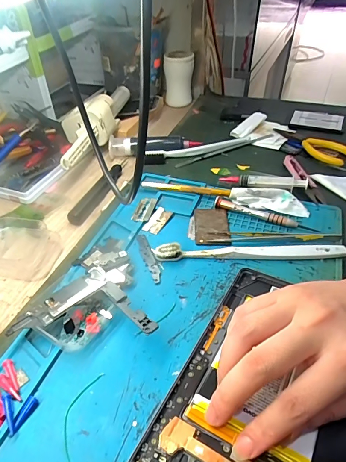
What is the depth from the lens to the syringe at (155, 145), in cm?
48.8
